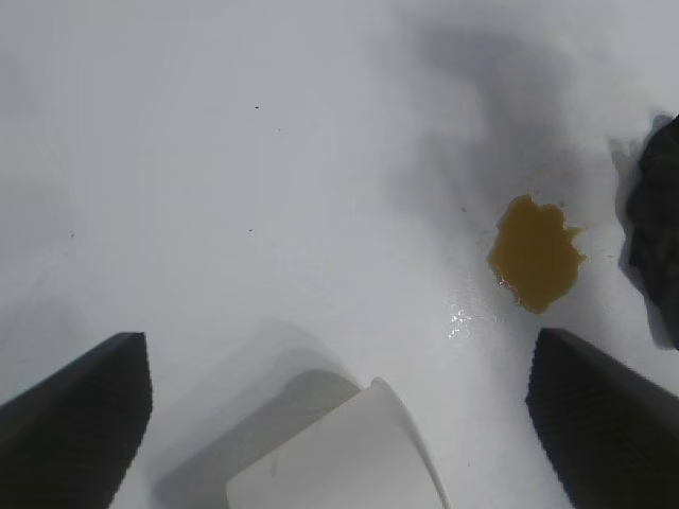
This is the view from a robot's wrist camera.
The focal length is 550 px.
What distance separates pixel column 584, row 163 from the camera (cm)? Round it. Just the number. 33
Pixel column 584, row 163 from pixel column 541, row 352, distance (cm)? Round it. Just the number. 25
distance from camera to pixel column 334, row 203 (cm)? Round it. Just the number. 28
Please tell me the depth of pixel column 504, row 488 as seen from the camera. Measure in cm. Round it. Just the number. 29
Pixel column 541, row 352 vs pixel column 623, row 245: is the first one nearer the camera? yep
